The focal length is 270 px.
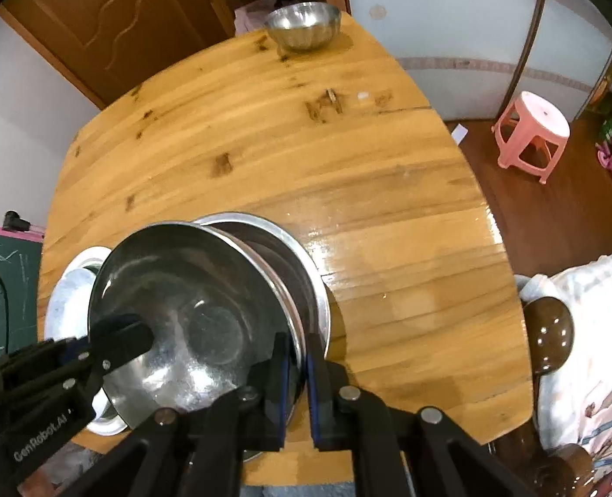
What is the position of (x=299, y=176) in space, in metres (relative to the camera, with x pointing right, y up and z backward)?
(-0.006, 0.067, -0.240)

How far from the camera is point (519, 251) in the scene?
0.79 meters

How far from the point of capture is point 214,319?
154mm

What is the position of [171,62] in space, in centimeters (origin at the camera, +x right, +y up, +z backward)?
(-68.9, 101.1, -102.0)

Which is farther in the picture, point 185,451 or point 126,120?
point 126,120

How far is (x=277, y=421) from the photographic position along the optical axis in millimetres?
66

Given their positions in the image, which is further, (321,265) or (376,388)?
(321,265)

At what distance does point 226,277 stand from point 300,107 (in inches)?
8.62

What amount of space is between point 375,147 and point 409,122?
5.5 cm

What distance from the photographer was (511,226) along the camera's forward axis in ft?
2.69

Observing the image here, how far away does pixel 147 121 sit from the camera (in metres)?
0.34

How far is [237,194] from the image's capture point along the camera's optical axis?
0.25 m

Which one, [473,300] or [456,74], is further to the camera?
[456,74]

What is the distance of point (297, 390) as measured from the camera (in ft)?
0.35

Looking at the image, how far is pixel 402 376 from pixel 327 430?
0.13 meters

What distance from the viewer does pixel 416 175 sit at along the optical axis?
8.66 inches

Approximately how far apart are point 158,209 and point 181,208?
0.04 m

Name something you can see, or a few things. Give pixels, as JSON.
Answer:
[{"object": "small steel bowl", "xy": [304, 25]}]
